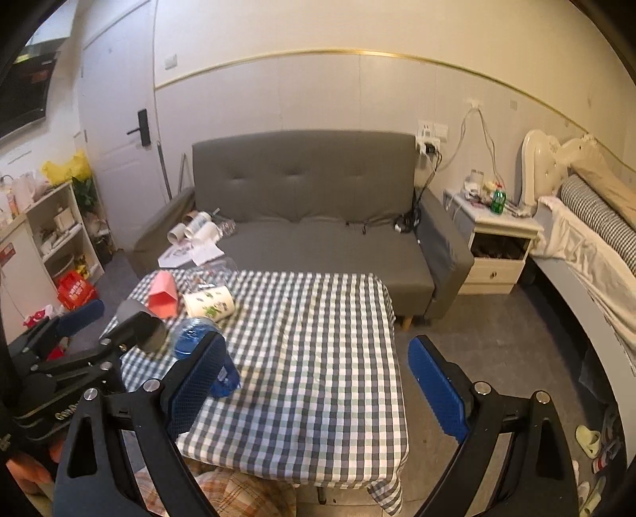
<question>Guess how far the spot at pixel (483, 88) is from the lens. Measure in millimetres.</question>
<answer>Around 819 millimetres</answer>
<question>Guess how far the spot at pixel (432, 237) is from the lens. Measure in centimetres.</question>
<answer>Around 91.0 centimetres</answer>
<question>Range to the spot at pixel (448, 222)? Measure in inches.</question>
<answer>Around 34.8 inches</answer>
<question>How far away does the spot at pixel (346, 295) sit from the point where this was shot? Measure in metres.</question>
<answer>Around 0.481 metres</answer>
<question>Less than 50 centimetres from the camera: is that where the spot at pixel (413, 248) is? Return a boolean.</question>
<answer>False</answer>
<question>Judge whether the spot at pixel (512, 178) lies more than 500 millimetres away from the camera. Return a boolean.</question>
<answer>True</answer>
